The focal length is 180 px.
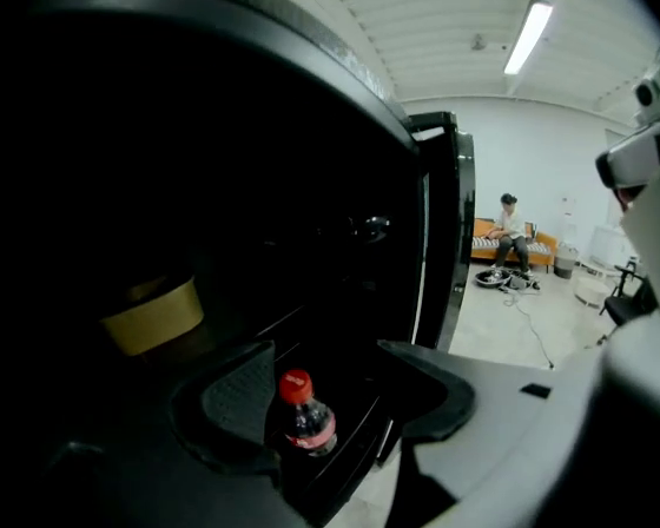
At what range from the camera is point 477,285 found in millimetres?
1819

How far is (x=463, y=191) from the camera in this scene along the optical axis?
16.1cm

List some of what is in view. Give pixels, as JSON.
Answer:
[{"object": "person", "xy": [509, 236]}, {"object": "yellow tub", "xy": [156, 312]}, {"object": "soda bottle", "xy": [304, 418]}]

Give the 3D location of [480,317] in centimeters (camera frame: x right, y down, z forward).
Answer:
(137.7, 50.8, 132.4)

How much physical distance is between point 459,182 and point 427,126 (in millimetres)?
68

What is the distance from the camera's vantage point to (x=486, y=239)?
2.24 metres

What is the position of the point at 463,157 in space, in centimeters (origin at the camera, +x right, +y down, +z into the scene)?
(14.5, -11.4, 14.7)

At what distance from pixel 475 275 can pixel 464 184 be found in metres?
2.42

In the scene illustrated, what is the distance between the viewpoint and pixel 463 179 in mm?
156

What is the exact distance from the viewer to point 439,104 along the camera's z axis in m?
2.13

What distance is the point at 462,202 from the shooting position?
164mm

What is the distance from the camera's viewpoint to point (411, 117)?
14.4 cm

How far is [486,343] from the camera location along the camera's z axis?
1049 mm

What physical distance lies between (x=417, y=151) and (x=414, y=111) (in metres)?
3.73
